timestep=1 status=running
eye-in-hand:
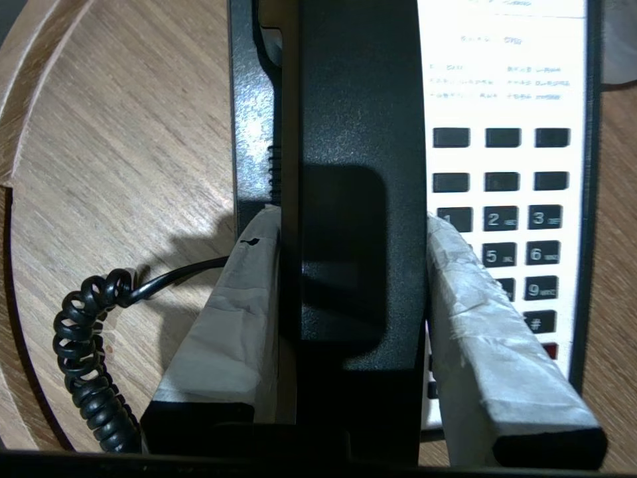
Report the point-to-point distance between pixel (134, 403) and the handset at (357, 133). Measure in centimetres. 16.9cm
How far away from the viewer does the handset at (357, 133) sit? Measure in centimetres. 11.4cm, roughly.
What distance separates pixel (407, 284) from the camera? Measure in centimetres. 11.3cm from the camera.
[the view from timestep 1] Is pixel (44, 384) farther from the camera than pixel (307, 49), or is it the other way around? My answer is pixel (44, 384).
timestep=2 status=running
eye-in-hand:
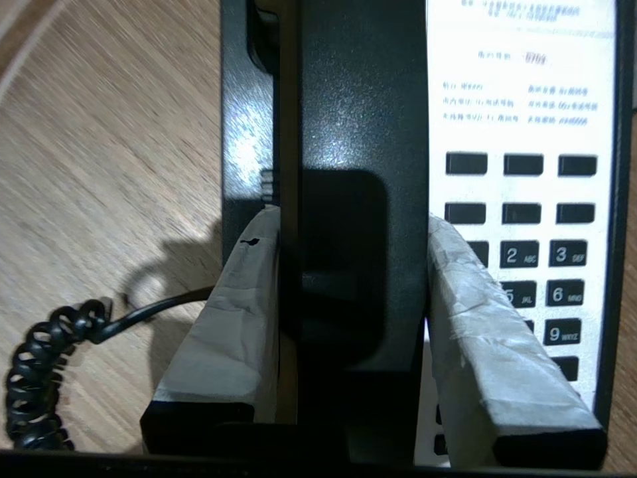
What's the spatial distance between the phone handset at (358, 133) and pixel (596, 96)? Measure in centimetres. About 9.6cm, straight-line.
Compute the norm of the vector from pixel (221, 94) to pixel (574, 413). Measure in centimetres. About 15.3cm apart.
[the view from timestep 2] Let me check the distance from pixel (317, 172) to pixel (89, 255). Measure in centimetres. Around 12.2cm, point to point.
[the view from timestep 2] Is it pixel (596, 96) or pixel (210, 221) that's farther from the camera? That's pixel (210, 221).
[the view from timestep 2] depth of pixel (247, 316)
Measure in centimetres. I'd estimate 9.3cm.
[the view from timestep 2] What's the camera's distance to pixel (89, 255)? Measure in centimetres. That's 18.2cm.
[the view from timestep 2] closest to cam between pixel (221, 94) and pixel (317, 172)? The closer one is pixel (317, 172).
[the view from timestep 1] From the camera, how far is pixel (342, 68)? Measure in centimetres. Its depth is about 11.5cm.
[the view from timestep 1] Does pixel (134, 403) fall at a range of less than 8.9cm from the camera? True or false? false
